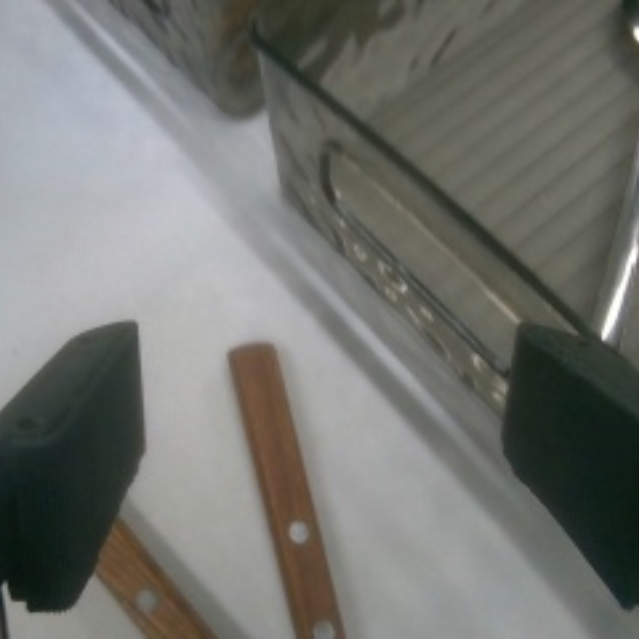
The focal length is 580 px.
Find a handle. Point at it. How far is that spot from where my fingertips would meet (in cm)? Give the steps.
Where the fingertips would meet: pixel (316, 353), depth ≈ 11.2 cm
Handle: pixel (256, 379), depth ≈ 18.8 cm
Ahead = object depth - fingertip depth = 18.8 - 11.2 = 7.6 cm
Right of the fingertips ≈ -1.3 cm
Down from the fingertips ≈ 1.3 cm
Straight-line distance = √(ahead² + right² + down²) = √(7.6² + (-1.3)² + 1.3²) = 7.8 cm
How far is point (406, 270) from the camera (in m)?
0.169
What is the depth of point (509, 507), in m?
0.177
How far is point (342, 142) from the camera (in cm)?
15.0
